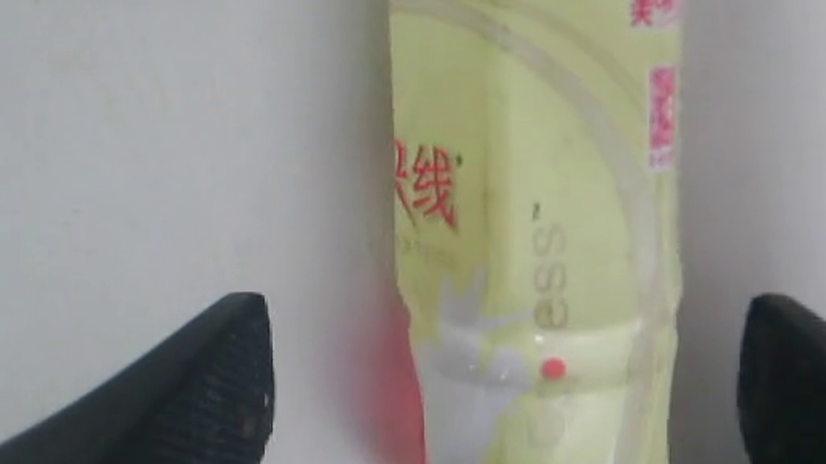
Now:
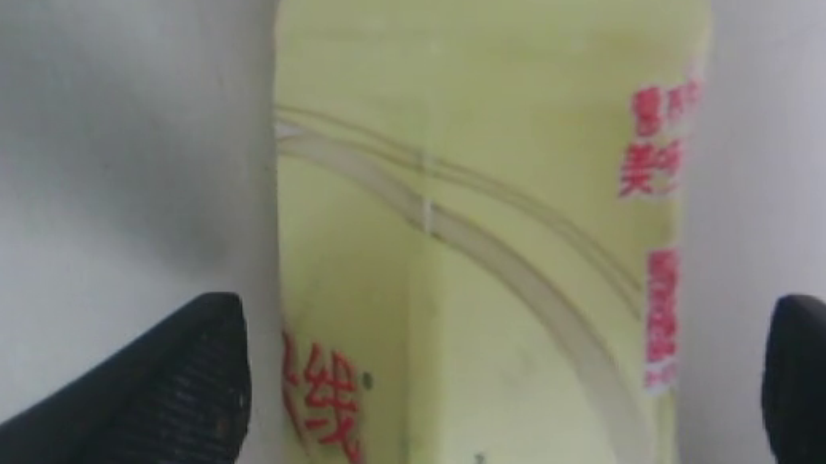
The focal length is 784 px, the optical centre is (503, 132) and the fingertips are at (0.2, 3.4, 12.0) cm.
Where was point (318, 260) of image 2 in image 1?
[421, 84]
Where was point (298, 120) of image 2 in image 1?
out of view
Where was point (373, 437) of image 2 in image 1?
[463, 200]
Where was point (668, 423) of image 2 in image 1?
[666, 193]
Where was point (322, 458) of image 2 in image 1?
[426, 225]
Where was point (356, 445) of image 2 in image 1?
[451, 209]
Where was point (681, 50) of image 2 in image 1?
out of view
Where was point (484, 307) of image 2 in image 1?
[538, 100]
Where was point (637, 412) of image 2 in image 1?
[643, 182]
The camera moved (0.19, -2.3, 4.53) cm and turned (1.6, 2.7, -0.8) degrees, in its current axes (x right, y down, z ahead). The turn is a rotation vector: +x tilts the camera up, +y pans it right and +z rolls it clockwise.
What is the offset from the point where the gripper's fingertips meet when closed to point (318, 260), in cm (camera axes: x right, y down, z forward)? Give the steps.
Match in image 1: (421, 84)
Lens distortion: small
With the camera's turn undone = (421, 84) rotated by (-1.6, -2.7, 0.8) degrees = (384, 104)
Shift in y = 104 - 260 = -156 px
Pixels from centre = 104 - 132 = -28 px
Depth = (focal length * move down - pixels from centre * move ahead) / shift = (784 * (-2.3) - (-28) * 4.53) / (-156) = (-1803.2 - (-126.84)) / (-156) = -1676.36 / (-156) = 10.7 cm
Right of the camera = (x - centre x) * depth / focal length = (318 - 503) * 10.7 / 784 = -2.5 cm
Down from the camera = (y - centre y) * depth / focal length = (260 - 132) * 10.7 / 784 = 1.7 cm
From the fingertips = (right, down, depth) - fingertips = (-2.5, 1.7, 10.7) - (0.2, 3.4, 12.0) = (-2.7, -1.7, -1.3) cm
Between the fingers? no
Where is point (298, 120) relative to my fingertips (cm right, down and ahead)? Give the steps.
Match in image 1: out of view, so can't triangulate
Estimated depth ≈ 10.6 cm
Right of the camera = (x - centre x) * depth / focal length = (298 - 503) * 10.6 / 784 = -2.8 cm
Down from the camera = (y - centre y) * depth / focal length = (120 - 132) * 10.6 / 784 = -0.2 cm
From the fingertips = (right, down, depth) - fingertips = (-2.8, -0.2, 10.6) - (0.2, 3.4, 12.0) = (-3.0, -3.6, -1.4) cm
Between the fingers? no
